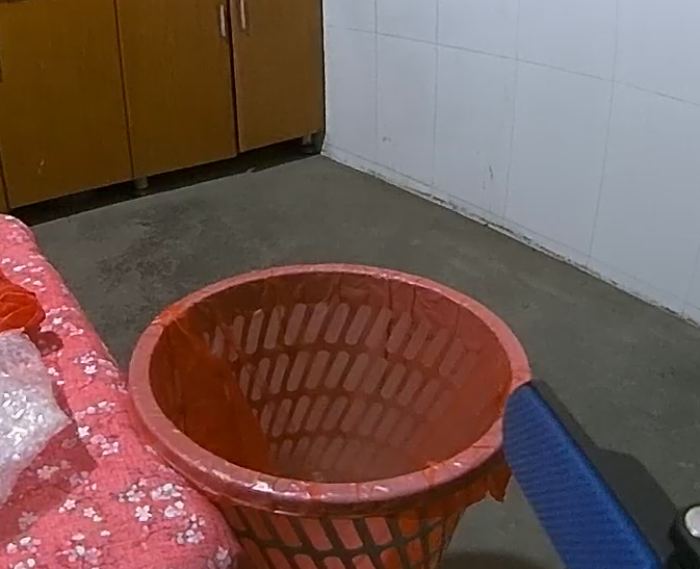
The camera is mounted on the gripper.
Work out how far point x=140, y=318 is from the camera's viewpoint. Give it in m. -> 1.380 m
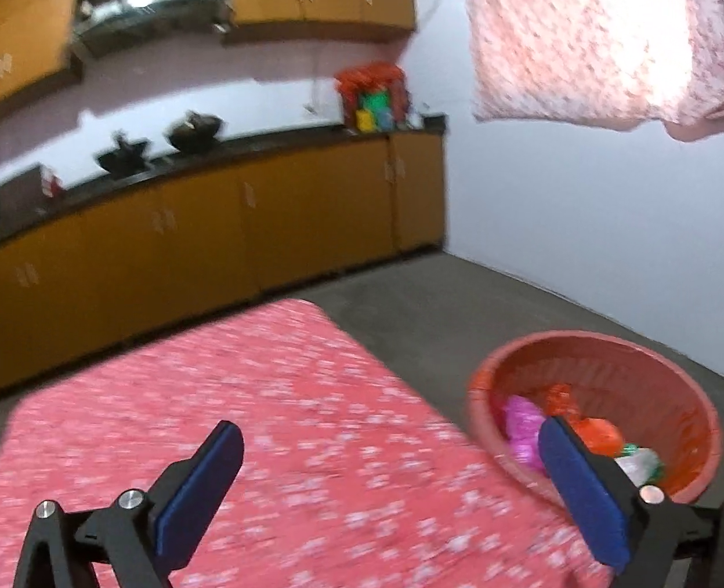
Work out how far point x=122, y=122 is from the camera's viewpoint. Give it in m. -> 1.508 m
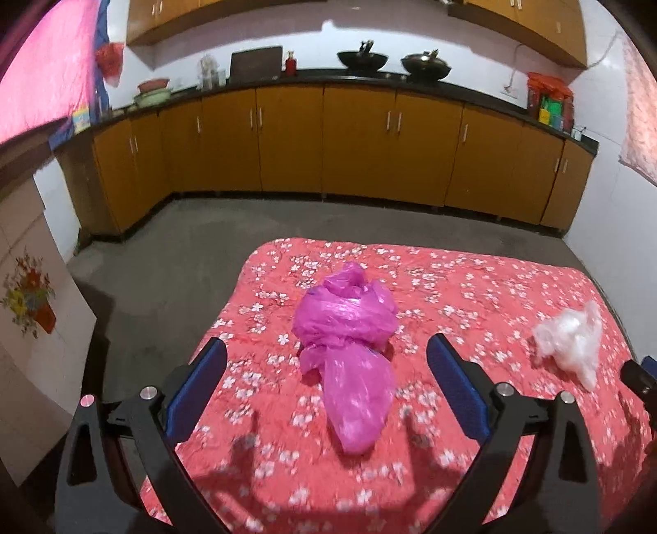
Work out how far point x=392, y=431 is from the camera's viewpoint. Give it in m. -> 0.140 m
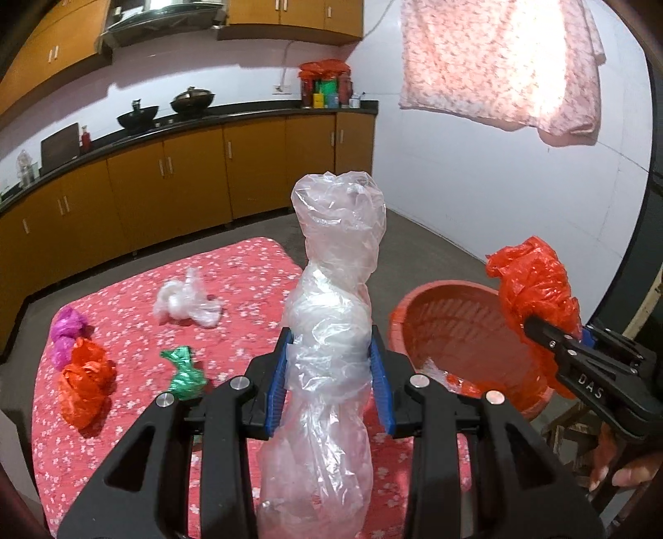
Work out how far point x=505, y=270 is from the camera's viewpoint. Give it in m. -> 0.182 m
